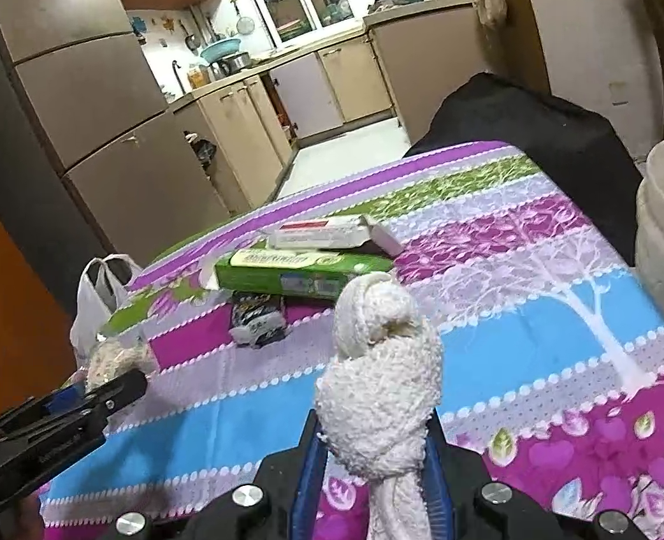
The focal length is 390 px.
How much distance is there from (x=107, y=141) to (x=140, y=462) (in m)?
1.00

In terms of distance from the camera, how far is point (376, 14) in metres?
1.35

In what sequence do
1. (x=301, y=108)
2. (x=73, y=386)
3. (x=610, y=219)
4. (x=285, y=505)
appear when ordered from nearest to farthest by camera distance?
1. (x=285, y=505)
2. (x=73, y=386)
3. (x=610, y=219)
4. (x=301, y=108)

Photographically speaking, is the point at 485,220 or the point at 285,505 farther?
the point at 485,220

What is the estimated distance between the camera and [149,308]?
0.47 meters

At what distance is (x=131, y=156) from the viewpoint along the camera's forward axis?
3.414 feet

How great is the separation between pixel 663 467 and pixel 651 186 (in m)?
0.17

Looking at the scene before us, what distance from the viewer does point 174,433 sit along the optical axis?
265 mm

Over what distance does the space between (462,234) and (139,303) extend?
1.394 ft

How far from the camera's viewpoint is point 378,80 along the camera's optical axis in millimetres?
2927

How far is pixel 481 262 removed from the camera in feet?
0.92

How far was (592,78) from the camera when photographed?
44.29 inches

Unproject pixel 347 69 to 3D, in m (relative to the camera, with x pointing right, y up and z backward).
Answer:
(0.087, 1.641, -2.890)

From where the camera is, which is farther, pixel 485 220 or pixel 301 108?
pixel 301 108

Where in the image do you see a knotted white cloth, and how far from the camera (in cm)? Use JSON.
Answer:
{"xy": [382, 391], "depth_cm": 10.7}

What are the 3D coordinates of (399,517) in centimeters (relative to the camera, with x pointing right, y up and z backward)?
(1.7, -6.6, -8.9)

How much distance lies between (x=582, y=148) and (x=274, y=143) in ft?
6.71

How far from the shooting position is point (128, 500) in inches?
8.87
